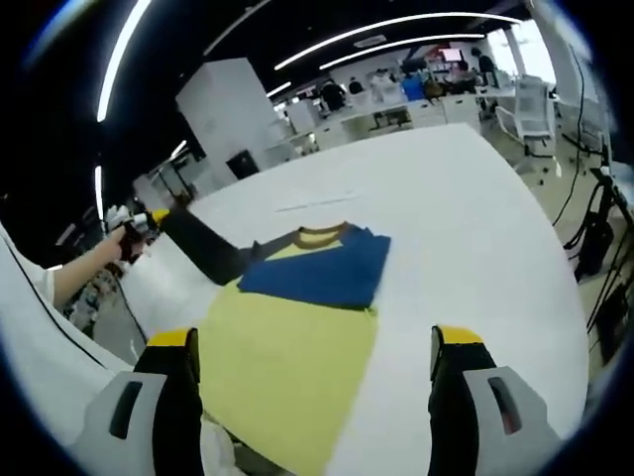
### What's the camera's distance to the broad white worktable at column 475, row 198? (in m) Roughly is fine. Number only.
0.3

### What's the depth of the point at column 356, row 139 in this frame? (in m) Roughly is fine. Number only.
2.5

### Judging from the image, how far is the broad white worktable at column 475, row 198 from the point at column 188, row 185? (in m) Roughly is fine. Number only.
6.4

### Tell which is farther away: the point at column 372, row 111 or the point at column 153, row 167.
point at column 153, row 167

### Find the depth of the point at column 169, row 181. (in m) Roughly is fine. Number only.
4.9

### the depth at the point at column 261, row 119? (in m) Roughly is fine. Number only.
3.0

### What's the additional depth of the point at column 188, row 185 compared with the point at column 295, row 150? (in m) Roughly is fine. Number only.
1.8

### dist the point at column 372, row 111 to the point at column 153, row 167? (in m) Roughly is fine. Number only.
5.5

